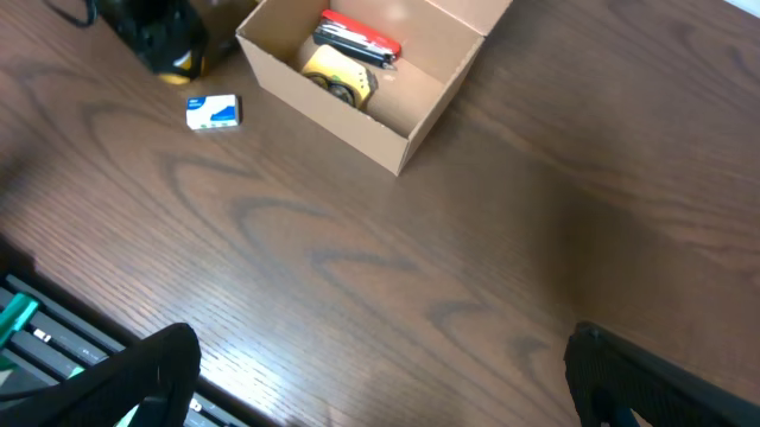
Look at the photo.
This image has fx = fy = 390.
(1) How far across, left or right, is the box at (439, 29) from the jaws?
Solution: 6.1 centimeters to the right or so.
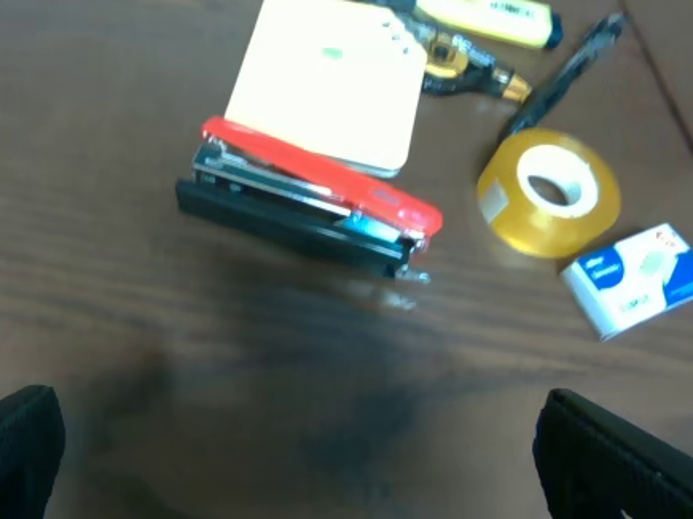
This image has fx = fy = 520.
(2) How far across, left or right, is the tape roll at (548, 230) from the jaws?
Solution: 10.2 centimeters to the right or so.
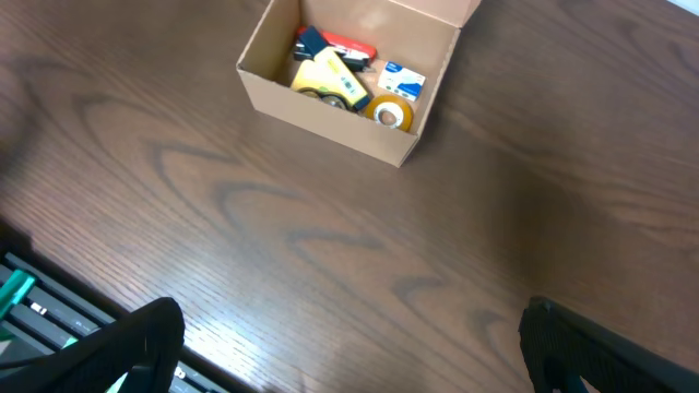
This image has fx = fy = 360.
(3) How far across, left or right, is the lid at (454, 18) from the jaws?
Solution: 11.0 centimeters to the right or so.
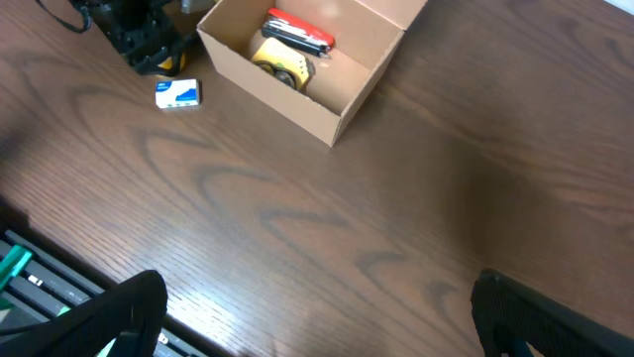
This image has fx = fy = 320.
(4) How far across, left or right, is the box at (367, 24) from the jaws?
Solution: 6.1 centimeters to the right or so.
